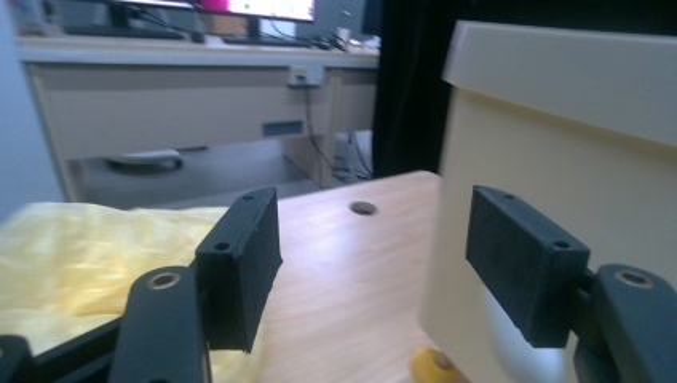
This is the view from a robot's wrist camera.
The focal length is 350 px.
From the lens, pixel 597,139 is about 152 mm away.
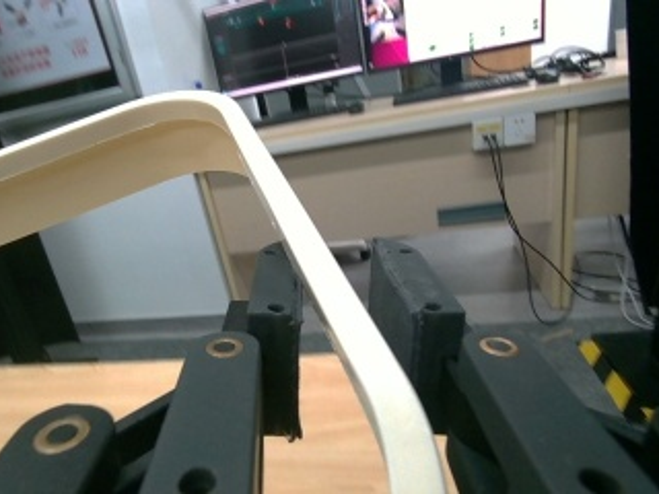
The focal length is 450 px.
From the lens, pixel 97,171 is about 157 mm away.
